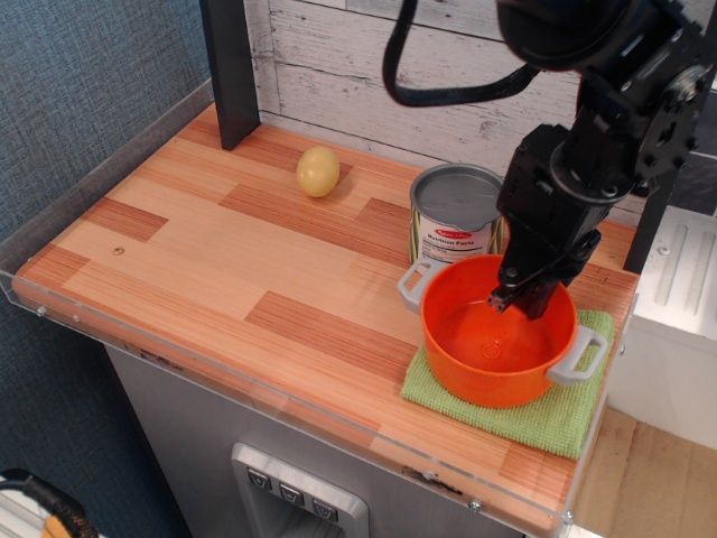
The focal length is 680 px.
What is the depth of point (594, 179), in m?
0.31
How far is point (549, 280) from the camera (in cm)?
35.9
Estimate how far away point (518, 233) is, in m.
0.36
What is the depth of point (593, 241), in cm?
37.7
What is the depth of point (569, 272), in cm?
39.9
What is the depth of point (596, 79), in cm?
24.6
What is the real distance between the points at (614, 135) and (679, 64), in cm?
4.3
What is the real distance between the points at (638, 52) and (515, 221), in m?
0.13
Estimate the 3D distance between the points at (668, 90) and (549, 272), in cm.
12.5
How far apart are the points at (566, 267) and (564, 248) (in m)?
0.05
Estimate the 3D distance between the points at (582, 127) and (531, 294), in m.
0.10
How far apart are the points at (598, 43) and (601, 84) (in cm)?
3.9
